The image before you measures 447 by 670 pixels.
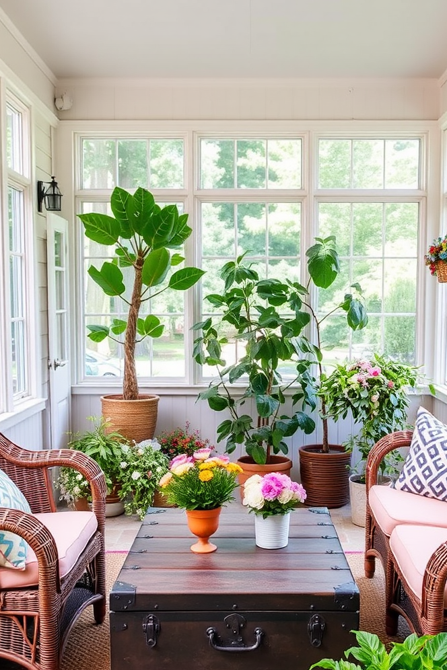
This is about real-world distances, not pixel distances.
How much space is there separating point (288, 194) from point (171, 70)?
125 cm

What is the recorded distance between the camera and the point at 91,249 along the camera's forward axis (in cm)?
632

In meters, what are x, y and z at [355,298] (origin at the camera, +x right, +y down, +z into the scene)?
(0.96, -0.26, 5.71)

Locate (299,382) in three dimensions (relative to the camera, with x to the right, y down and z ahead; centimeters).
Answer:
(57, 36, 582)

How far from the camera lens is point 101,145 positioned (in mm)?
6359

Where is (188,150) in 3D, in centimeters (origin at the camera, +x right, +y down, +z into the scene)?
(-27, -143, 624)

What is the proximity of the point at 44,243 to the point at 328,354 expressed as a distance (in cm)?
233

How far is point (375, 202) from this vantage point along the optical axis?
6.25m

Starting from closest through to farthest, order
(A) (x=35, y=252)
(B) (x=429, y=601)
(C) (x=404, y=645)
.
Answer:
(C) (x=404, y=645), (B) (x=429, y=601), (A) (x=35, y=252)

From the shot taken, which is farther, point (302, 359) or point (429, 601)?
point (302, 359)

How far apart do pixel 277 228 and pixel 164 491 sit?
373 cm

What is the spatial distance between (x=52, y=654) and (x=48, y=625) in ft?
0.37

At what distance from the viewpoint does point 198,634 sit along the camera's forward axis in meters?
2.47

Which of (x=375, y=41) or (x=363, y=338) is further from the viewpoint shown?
(x=363, y=338)

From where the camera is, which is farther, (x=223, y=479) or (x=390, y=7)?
(x=390, y=7)

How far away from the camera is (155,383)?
246 inches

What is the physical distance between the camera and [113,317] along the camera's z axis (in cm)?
635

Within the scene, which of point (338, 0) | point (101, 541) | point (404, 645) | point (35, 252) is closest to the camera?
point (404, 645)

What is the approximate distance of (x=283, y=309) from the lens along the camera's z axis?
615 centimetres

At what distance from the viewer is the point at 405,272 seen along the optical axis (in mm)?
6254

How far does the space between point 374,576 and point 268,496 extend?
5.21ft

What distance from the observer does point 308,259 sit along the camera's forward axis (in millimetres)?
5841

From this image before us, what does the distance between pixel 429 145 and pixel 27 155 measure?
9.91 ft
